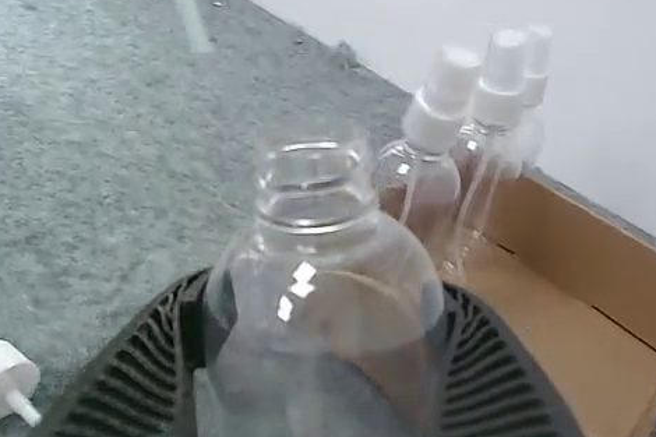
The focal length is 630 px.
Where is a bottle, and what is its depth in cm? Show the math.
Position in the image: (325, 316)
Opposite edges: (204, 311), (443, 311)
Span in the image = 443 - 204 = 239 px
Physical span ≈ 4.2 cm
Depth = focal length × physical span / span in the image = 630 × 4.2 / 239 = 11.1 cm
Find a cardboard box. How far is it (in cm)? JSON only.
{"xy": [612, 313], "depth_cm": 35.2}
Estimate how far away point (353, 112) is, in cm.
50.9
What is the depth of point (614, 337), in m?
0.348
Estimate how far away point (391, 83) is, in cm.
57.4
